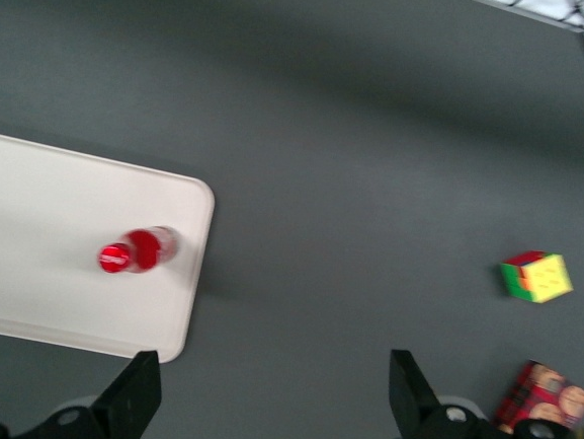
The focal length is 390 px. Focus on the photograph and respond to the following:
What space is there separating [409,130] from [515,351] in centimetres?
39.1

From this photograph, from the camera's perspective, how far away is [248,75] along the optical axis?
0.573 metres

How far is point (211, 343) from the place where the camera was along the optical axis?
56.9cm

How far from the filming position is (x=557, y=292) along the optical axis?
0.559 m

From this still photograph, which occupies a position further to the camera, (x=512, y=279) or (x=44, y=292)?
(x=512, y=279)

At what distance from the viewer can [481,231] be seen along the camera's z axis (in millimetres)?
607

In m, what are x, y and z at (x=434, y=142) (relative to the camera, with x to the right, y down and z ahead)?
(0.220, -0.119, 0.600)

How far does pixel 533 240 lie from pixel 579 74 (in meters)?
0.279

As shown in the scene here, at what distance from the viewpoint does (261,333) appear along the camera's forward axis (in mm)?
576

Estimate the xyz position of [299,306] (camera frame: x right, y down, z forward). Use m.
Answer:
(0.011, 0.130, 0.581)

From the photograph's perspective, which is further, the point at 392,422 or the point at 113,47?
the point at 392,422

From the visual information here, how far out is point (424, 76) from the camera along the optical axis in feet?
1.961

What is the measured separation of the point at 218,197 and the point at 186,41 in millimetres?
230

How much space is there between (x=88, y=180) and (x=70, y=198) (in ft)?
0.115

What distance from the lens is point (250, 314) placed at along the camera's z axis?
0.575 metres

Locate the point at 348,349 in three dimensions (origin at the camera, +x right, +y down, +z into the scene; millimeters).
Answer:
(86, 197, 588)

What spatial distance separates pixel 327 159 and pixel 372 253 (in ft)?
0.518

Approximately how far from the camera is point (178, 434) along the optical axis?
56.5cm

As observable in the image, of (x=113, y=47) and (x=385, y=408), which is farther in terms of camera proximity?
(x=385, y=408)

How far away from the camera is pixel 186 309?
1.844ft

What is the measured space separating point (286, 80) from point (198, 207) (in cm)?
22.7
